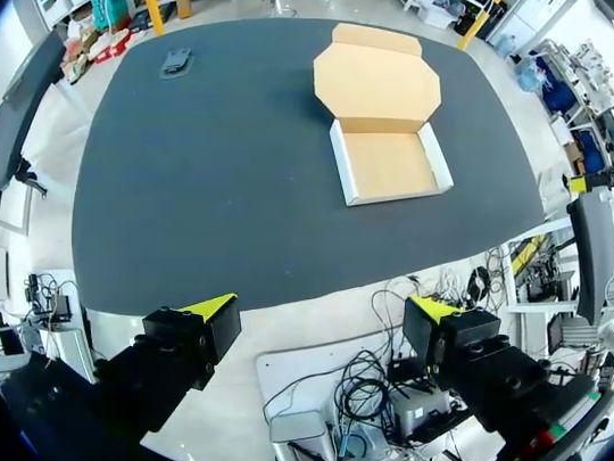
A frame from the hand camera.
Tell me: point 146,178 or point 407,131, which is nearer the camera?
point 146,178
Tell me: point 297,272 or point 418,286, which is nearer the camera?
point 297,272
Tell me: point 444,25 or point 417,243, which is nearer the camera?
point 417,243
